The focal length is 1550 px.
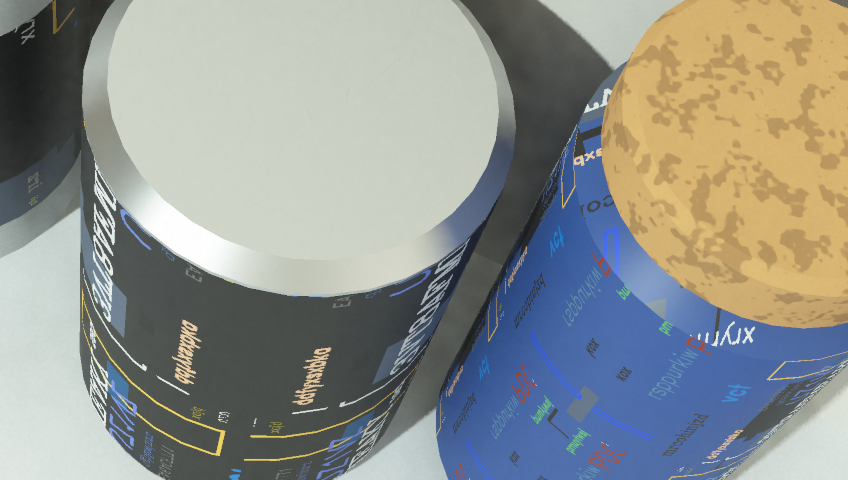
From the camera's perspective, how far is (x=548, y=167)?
0.339 m

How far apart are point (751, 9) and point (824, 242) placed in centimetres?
4.3

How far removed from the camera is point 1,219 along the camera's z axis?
1.111 feet

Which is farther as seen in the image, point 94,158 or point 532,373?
point 532,373

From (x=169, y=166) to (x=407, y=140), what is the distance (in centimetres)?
4.0

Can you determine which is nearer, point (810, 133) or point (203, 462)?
point (810, 133)

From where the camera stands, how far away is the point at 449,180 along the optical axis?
0.840 feet

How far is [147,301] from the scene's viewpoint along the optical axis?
0.266 meters

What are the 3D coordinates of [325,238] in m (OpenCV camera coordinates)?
(-0.016, 0.000, 0.246)

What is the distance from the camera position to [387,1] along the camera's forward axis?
0.889 feet

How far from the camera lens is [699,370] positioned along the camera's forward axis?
0.817 feet

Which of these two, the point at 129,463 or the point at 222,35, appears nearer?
the point at 222,35

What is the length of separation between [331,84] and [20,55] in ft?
0.225

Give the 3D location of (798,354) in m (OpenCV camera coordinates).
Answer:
(0.059, 0.018, 0.243)

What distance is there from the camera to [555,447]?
0.293 metres

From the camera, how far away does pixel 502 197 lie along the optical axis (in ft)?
1.165

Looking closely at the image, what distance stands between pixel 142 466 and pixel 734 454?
0.127 meters
